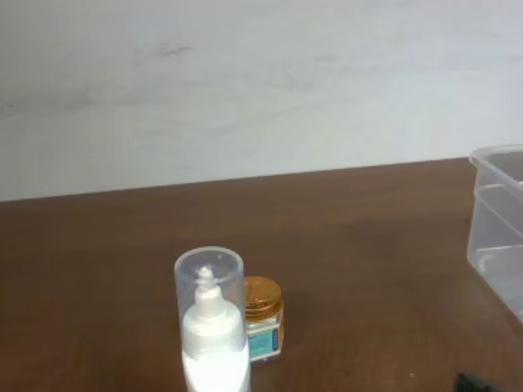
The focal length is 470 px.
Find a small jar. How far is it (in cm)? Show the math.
Location: (262, 291)
Edges: (264, 278), (264, 358)
Apparent size = 358 − 278 = 80 px
Physical size ≈ 5.8 cm
Distance = focal length × physical size ÷ apparent size = 470 × 5.8 ÷ 80 = 34.1 cm
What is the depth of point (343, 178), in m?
0.603
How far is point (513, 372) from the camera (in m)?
0.307
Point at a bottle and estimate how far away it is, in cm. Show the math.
Location: (209, 266)
Edges: (185, 373), (248, 368)
Apparent size = √((248 − 185)² + (373 − 368)²) = 63 px
Physical size ≈ 2.7 cm
Distance = focal length × physical size ÷ apparent size = 470 × 2.7 ÷ 63 = 20.1 cm
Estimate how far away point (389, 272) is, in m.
0.417
